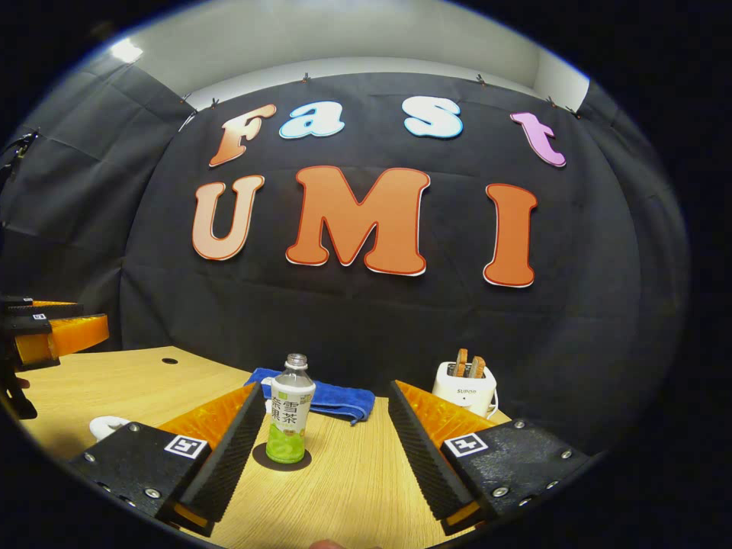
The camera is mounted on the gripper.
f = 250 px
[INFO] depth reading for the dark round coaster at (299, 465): 10.4 inches
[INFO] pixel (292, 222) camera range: 24.3 inches
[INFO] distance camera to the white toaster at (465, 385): 14.3 inches
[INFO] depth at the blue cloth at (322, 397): 19.3 inches
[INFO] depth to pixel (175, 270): 26.6 inches
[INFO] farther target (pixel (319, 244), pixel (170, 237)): Pixel (170, 237)
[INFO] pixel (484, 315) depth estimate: 21.0 inches
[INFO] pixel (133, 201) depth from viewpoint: 25.1 inches
